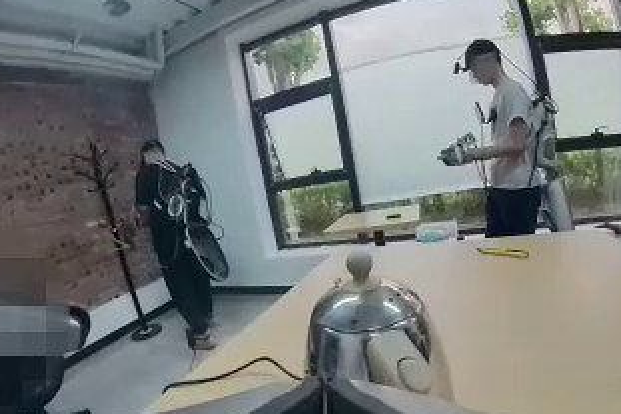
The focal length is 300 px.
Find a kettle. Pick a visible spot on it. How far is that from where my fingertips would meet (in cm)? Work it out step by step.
Where the fingertips would meet: pixel (306, 371), depth ≈ 10.7 cm
Kettle: pixel (370, 331), depth ≈ 21.7 cm
Ahead = object depth − fingertip depth = 21.7 − 10.7 = 11.0 cm
Right of the fingertips ≈ 4.1 cm
Down from the fingertips ≈ 2.3 cm
Total distance = √(ahead² + right² + down²) = √(11.0² + 4.1² + 2.3²) = 12.0 cm
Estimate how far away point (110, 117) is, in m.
2.460
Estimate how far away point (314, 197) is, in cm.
291.3
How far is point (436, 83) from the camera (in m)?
2.303
